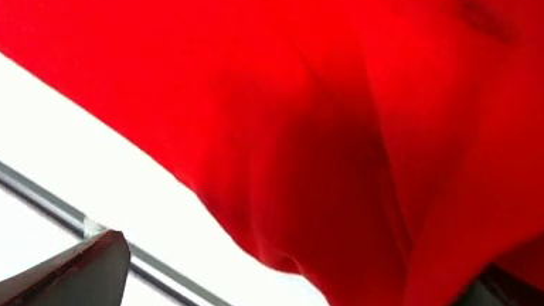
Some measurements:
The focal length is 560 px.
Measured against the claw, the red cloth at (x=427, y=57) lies right.
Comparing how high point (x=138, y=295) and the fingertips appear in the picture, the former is lower.
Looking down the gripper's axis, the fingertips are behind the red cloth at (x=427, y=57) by 2.1 cm.
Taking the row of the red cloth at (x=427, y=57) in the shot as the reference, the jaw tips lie below it.
